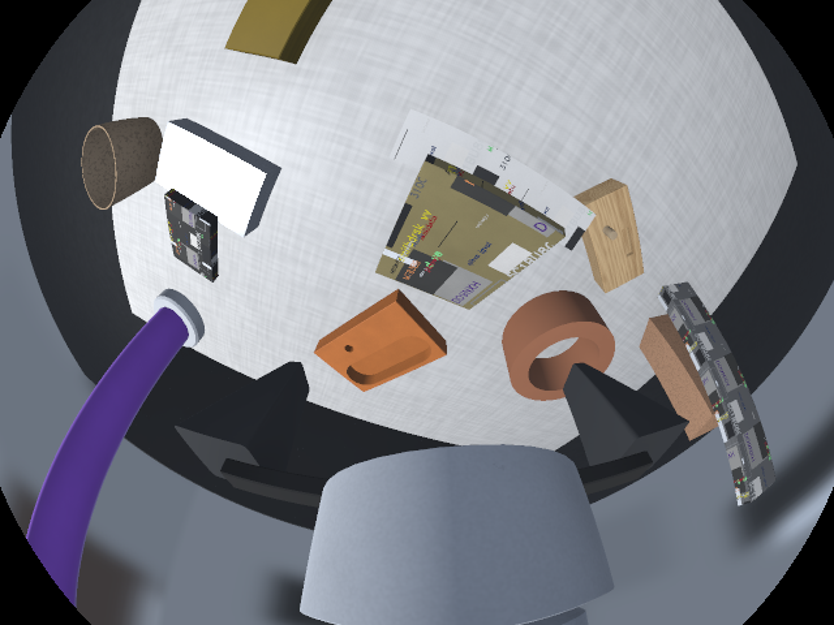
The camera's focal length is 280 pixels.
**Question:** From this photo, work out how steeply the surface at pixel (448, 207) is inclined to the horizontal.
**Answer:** 29 degrees

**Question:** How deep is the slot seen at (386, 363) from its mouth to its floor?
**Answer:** 1.6 centimetres

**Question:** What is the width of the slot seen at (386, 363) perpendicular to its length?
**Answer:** 3.8 centimetres

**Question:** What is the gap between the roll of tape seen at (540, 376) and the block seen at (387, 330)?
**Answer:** 5.9 centimetres

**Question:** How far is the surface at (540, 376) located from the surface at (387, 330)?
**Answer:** 17.0 centimetres

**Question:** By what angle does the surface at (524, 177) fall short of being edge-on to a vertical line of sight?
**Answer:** 90 degrees

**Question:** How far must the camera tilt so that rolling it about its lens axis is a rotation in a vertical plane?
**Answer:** 53 degrees

